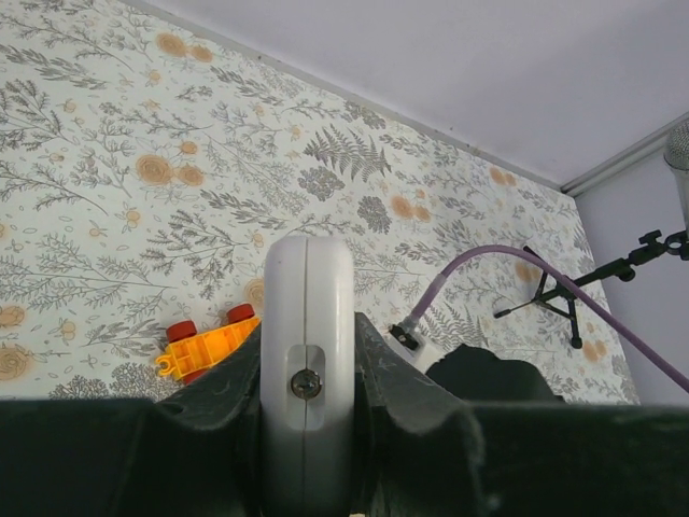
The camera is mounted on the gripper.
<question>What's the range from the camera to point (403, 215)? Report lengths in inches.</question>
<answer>27.5 inches</answer>
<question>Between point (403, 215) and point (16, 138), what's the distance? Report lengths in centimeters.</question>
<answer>48.8 centimeters</answer>
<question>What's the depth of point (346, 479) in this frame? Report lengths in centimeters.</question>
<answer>8.2 centimeters</answer>
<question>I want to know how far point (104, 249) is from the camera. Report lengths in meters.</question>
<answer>0.439 meters</answer>
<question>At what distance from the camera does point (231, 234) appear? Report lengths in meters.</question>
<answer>0.525 meters</answer>
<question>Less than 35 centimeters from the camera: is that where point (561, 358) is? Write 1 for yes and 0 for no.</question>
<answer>0</answer>
